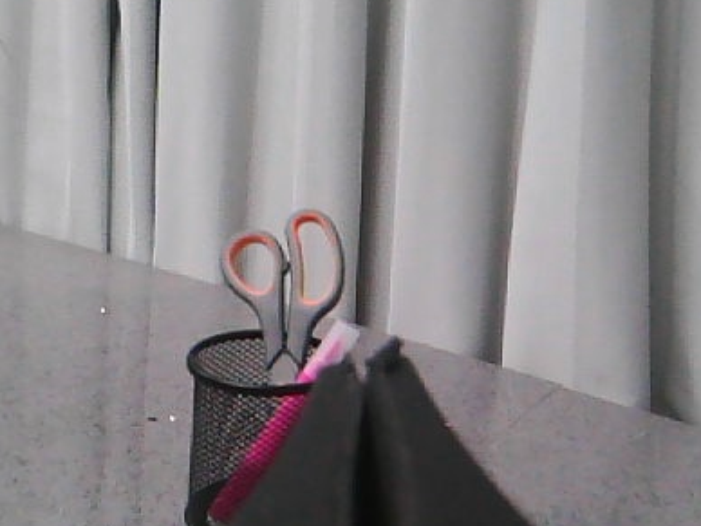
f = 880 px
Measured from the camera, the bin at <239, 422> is 47.9 centimetres away.
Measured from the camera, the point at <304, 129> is 85.9 centimetres away.
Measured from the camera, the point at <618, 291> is 71.6 centimetres away.
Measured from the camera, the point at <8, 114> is 111.4 centimetres away.
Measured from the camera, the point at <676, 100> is 67.1 centimetres away.
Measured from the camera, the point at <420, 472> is 8.5 centimetres away.
